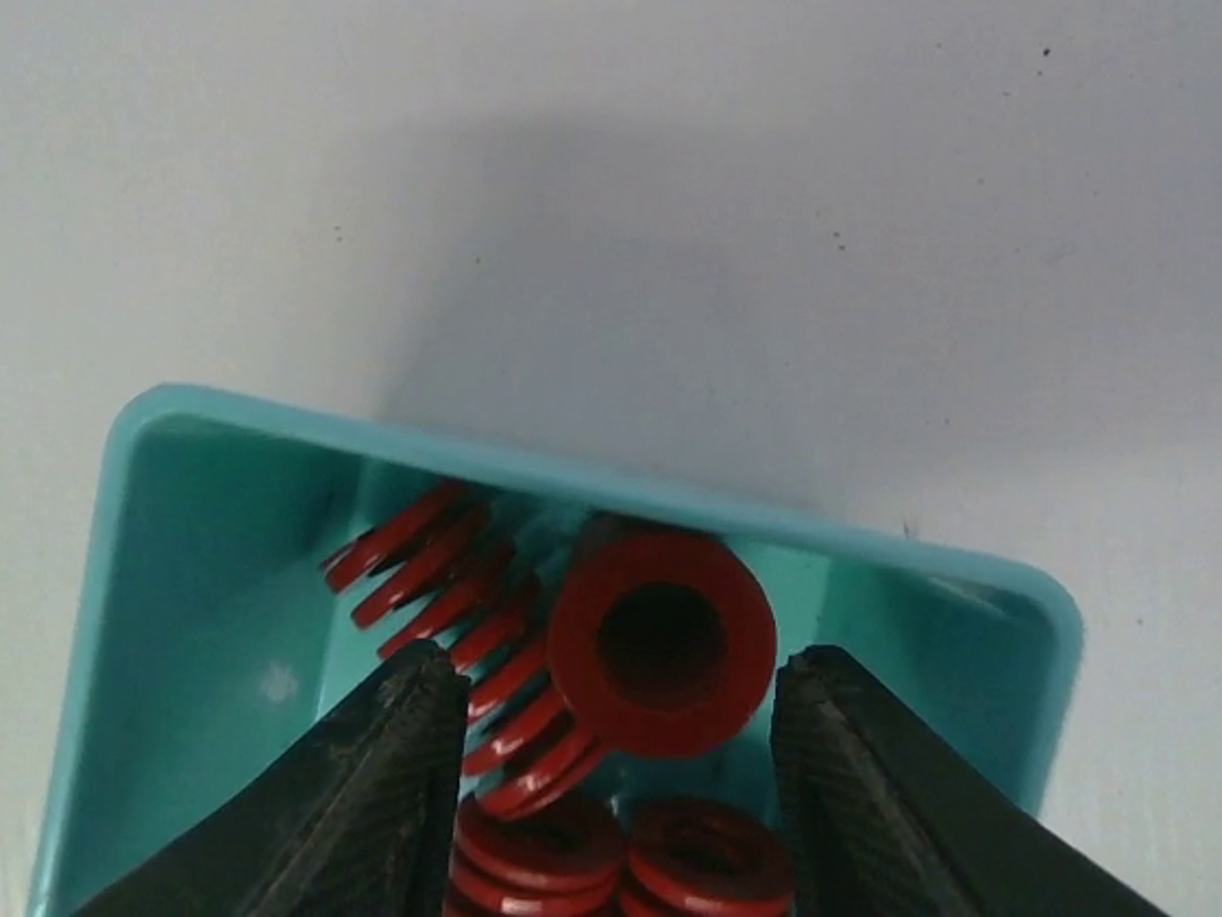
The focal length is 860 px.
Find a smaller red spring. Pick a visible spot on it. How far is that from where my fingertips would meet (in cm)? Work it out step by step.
Where the fingertips would meet: pixel (608, 690), depth ≈ 9.6 cm
Smaller red spring: pixel (434, 547), depth ≈ 13.1 cm
Forward = object depth - fingertip depth = 13.1 - 9.6 = 3.5 cm
Right of the fingertips ≈ -2.7 cm
Down from the fingertips ≈ -1.0 cm
Straight-line distance = √(forward² + right² + down²) = √(3.5² + (-2.7)² + (-1.0)²) = 4.5 cm
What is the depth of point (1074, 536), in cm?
16.5
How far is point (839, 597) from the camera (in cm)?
15.8
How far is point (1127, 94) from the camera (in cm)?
16.3
